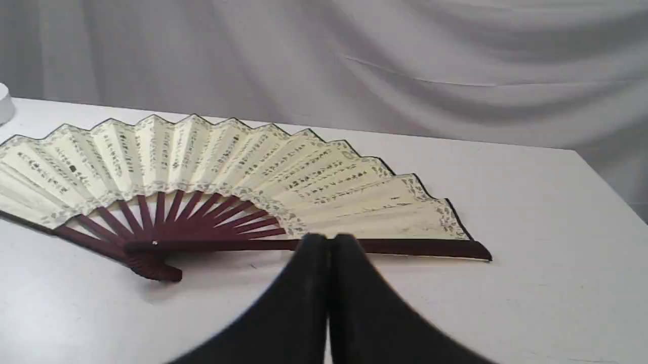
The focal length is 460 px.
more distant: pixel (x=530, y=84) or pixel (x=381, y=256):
pixel (x=530, y=84)
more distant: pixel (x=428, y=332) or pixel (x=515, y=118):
pixel (x=515, y=118)
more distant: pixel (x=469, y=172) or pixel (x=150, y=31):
pixel (x=150, y=31)
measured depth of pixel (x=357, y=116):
1.46 m
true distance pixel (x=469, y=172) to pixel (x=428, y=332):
0.54 m
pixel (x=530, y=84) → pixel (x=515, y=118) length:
0.11 m
